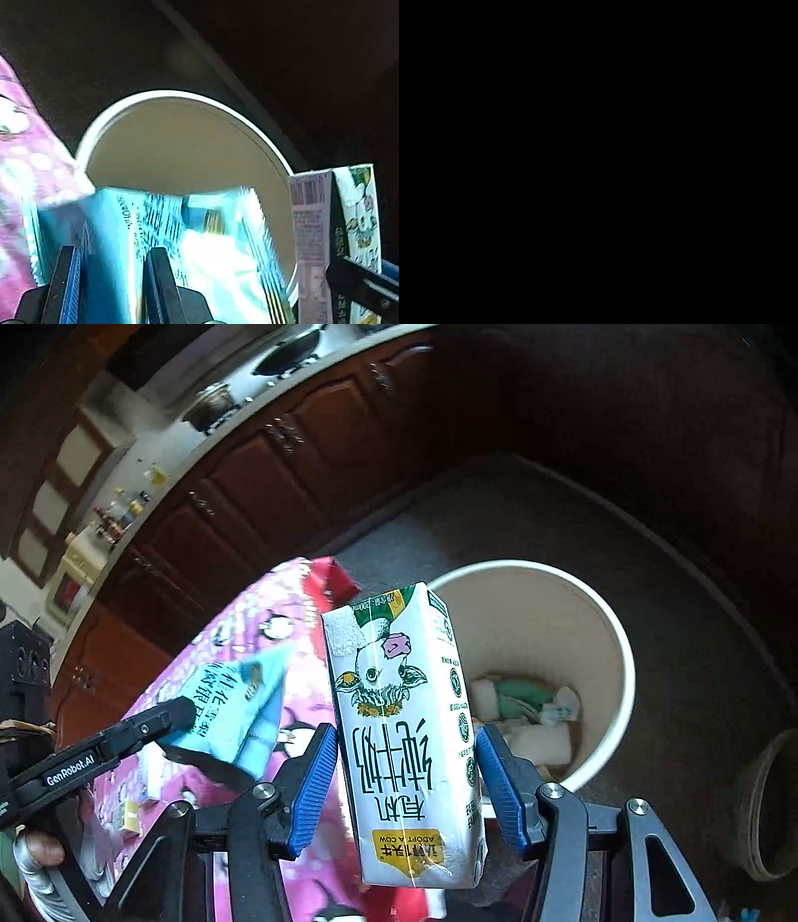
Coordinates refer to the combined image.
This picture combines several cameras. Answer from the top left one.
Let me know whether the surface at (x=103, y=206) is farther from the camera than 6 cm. yes
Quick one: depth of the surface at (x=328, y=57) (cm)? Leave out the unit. 94.0
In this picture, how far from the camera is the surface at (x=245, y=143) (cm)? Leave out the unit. 46.2
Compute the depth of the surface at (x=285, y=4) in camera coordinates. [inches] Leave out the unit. 37.5
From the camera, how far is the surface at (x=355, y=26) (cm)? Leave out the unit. 85.0
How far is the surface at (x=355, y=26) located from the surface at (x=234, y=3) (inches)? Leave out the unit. 14.9
